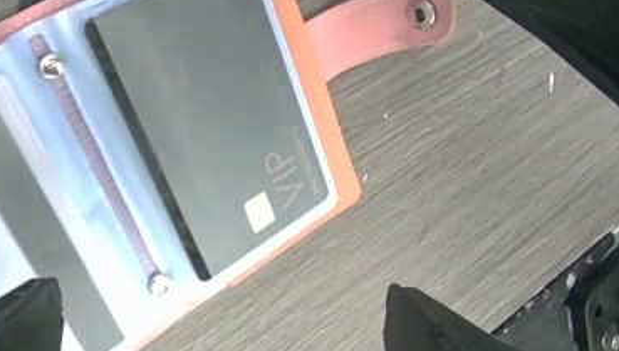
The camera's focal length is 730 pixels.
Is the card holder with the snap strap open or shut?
Open, with its strap unfastened.
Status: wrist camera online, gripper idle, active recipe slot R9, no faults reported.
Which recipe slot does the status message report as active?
The active recipe slot is R9.
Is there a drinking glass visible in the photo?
No, there is no drinking glass visible in the photo.
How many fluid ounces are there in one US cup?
There are 8 US fluid ounces in one US cup.
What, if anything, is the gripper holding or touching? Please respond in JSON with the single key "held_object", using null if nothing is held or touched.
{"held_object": null}
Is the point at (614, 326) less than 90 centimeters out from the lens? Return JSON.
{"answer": true}
